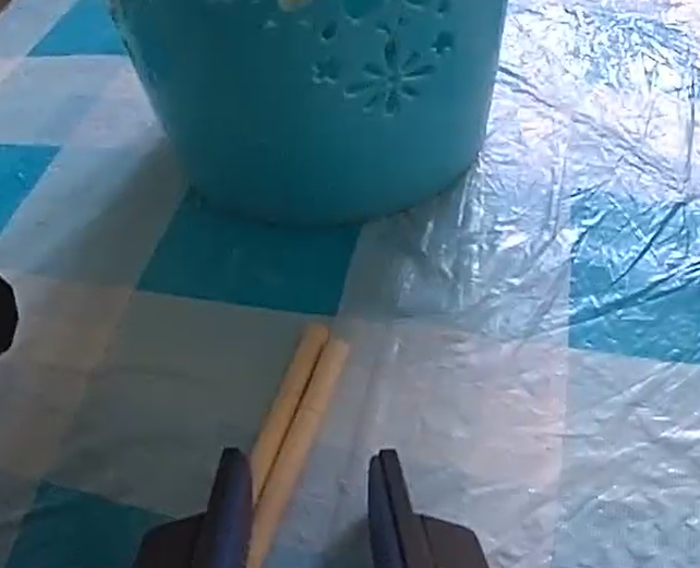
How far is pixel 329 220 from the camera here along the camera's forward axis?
0.176 metres

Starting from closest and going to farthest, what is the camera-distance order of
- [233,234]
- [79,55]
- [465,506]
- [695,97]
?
1. [465,506]
2. [233,234]
3. [695,97]
4. [79,55]

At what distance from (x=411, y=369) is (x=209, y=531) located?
2.68 inches

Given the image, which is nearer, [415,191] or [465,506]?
[465,506]

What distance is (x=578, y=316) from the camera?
15.3 centimetres

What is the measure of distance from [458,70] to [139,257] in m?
0.097

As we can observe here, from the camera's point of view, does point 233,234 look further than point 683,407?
Yes

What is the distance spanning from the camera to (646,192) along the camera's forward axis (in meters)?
0.178

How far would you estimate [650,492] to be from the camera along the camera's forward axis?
123 mm

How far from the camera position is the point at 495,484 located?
12.8 cm

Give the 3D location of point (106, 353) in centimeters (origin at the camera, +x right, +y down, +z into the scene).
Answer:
(-6.0, 1.7, 15.7)

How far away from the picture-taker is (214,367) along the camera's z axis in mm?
152

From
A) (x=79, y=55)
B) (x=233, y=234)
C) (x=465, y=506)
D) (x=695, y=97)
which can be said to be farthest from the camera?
(x=79, y=55)

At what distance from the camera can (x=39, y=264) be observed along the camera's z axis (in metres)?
0.178

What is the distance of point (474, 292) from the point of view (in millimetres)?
160

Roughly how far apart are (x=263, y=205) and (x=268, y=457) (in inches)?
2.76

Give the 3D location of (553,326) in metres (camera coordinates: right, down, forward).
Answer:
(0.048, 0.010, 0.152)

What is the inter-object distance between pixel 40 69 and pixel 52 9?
57 millimetres

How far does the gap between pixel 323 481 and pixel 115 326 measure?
0.069 metres

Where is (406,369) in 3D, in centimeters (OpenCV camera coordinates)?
(1.3, 1.9, 14.8)

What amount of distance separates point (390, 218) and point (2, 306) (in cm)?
10.0

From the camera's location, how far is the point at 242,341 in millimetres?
157

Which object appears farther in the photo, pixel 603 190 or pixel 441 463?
pixel 603 190
